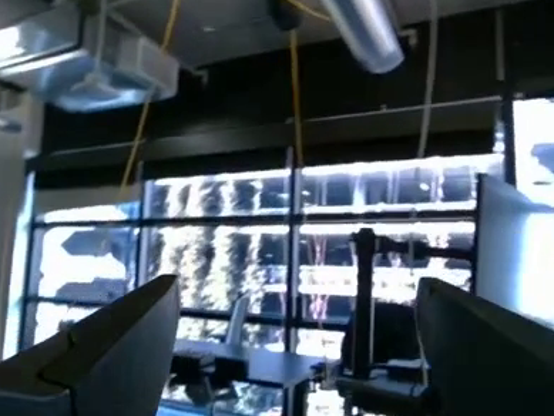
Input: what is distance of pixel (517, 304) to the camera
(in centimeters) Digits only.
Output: 114.2
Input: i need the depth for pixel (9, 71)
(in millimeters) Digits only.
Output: 3371
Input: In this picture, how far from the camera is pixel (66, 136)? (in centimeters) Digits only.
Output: 451.3
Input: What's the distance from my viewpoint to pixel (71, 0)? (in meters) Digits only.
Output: 2.955
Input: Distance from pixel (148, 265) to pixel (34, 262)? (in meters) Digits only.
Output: 1.470
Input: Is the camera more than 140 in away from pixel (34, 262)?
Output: Yes
